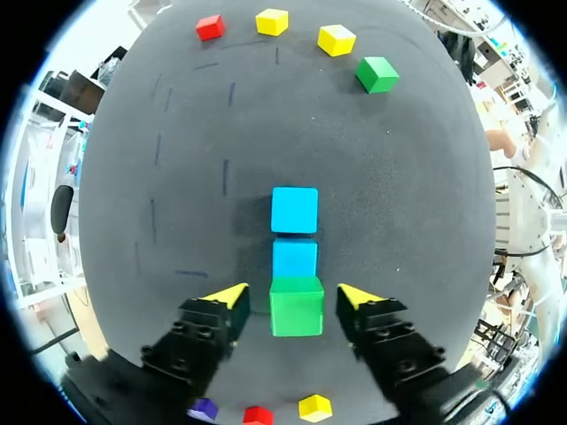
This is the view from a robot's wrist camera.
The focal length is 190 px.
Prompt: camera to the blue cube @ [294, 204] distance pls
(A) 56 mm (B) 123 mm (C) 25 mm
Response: (B)

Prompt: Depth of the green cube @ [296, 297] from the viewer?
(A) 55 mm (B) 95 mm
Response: (B)

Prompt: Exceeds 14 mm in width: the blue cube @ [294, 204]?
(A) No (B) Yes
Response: (B)

